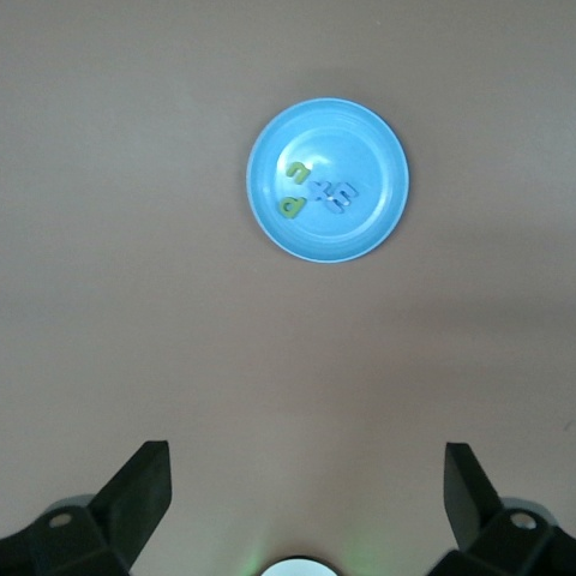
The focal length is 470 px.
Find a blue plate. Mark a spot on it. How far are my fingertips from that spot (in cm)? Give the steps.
Where the fingertips would meet: at (307, 469), depth ≈ 16.4 cm
Blue plate: at (369, 131), depth ≈ 57.2 cm
Ahead = object depth − fingertip depth = 57.2 − 16.4 = 40.8 cm
Right of the fingertips ≈ 5.1 cm
Down from the fingertips ≈ -26.1 cm
Total distance = √(ahead² + right² + down²) = √(40.8² + 5.1² + (-26.1)²) = 48.7 cm
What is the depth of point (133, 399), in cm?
67.5
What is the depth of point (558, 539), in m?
0.102
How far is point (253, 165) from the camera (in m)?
0.575
